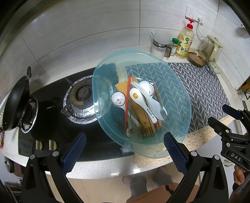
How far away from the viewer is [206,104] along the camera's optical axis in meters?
0.326

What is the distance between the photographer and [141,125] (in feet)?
0.943

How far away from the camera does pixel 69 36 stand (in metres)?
0.312

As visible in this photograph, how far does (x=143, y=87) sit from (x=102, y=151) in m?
0.261

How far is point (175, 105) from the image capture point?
33.1 cm

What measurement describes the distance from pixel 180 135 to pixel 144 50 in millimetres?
482

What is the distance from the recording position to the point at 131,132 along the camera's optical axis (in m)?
0.276

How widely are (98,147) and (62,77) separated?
0.428 meters

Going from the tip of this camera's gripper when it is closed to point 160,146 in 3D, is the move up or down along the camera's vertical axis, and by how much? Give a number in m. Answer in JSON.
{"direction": "down", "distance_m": 0.047}

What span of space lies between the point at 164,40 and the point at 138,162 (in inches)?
20.00

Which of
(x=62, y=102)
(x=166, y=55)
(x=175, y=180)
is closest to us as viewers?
(x=62, y=102)

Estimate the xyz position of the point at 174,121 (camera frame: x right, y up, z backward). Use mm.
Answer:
(177, -56, -306)

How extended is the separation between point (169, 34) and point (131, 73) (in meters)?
0.292

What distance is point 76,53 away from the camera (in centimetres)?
41.1

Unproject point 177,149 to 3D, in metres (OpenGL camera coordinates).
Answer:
(0.049, -0.040, -0.073)

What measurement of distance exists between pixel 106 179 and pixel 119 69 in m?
1.097

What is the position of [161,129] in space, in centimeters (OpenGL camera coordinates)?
(11.9, -7.6, -29.1)

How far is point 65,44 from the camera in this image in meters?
0.335

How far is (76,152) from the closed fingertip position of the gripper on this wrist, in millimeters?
71

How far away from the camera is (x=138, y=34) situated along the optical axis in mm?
396

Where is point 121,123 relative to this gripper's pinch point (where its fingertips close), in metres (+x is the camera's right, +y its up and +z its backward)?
(-0.011, -0.021, -0.166)

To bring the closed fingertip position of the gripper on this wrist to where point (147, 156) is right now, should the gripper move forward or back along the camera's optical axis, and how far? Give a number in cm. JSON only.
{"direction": "forward", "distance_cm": 3.5}

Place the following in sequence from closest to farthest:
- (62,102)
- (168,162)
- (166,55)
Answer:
(168,162) < (62,102) < (166,55)

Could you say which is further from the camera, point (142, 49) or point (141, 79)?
point (142, 49)

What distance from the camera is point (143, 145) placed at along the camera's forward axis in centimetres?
17.6

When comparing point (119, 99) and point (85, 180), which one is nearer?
point (119, 99)

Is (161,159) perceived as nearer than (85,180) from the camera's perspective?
Yes
